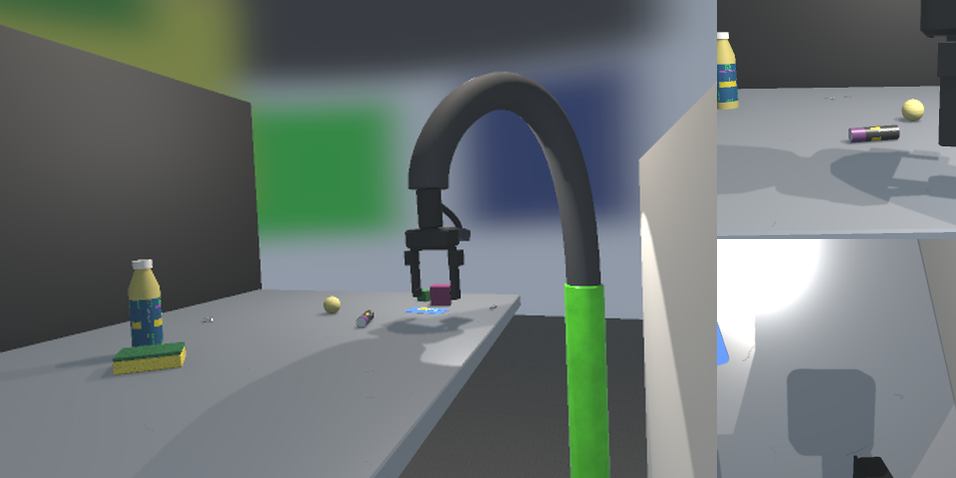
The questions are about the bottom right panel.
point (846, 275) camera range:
0.149 metres.
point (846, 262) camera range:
0.148 metres.
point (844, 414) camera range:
0.166 metres.
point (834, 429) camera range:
0.166 metres.
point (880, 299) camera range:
0.156 metres.
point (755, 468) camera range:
0.160 metres.
